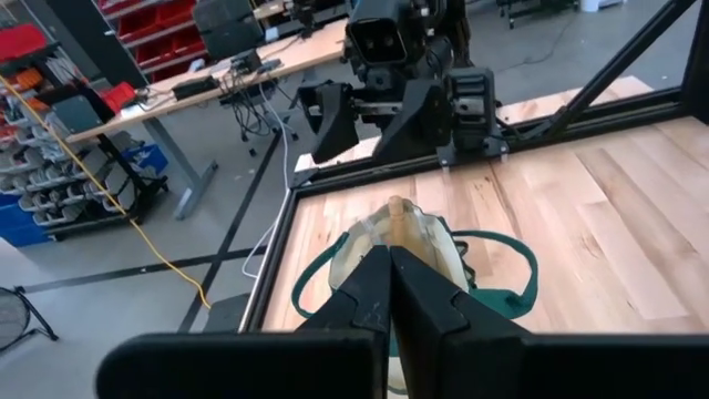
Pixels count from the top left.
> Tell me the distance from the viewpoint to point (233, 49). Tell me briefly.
Roughly 2.9 m.
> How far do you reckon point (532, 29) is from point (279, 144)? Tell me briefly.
Close to 2.6 m.
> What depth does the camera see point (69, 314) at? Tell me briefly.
Somewhere near 2.1 m.
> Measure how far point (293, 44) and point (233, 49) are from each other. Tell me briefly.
About 0.9 m, straight-line.
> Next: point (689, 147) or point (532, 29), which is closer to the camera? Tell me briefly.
That's point (689, 147).
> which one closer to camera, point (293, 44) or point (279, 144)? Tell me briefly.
Point (293, 44) is nearer the lens.
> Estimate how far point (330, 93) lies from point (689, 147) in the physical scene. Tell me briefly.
My estimate is 0.6 m.
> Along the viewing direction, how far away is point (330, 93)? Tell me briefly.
It's 0.3 m away.
